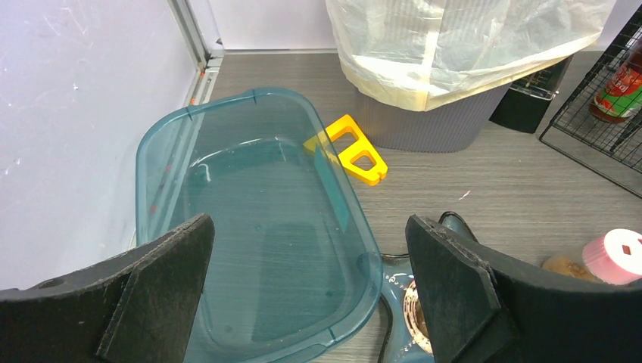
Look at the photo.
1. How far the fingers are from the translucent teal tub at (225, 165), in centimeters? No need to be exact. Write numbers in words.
forty centimetres
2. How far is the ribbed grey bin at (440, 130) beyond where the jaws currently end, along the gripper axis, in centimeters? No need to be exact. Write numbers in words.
twenty-seven centimetres
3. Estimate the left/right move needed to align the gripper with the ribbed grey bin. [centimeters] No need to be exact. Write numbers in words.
right: seventeen centimetres
